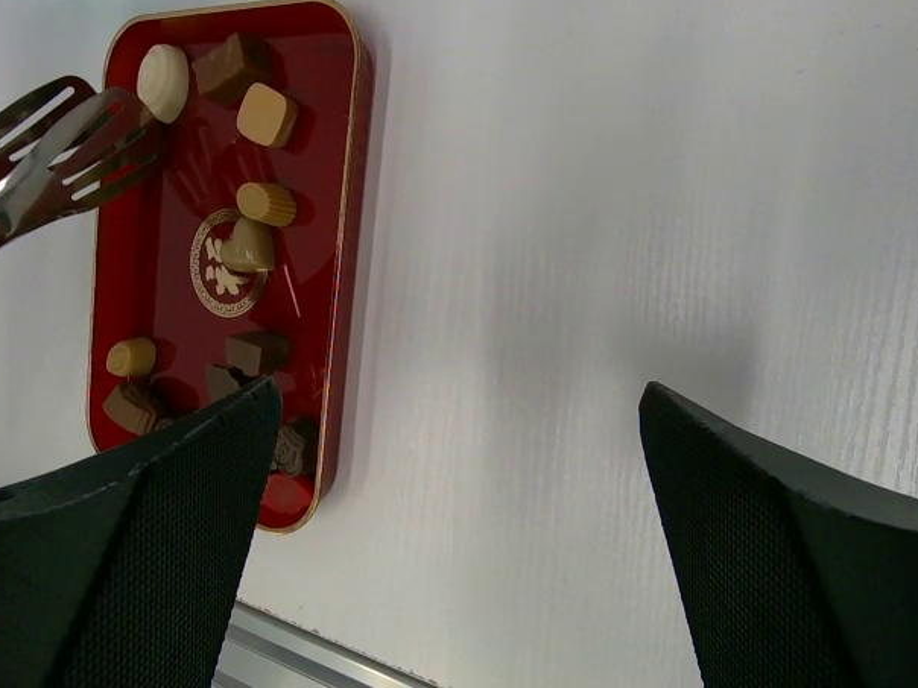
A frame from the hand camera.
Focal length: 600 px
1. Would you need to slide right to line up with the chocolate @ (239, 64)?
No.
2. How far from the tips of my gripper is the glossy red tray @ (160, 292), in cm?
24.5 cm.
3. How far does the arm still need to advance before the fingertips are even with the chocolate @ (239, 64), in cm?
18.2 cm.
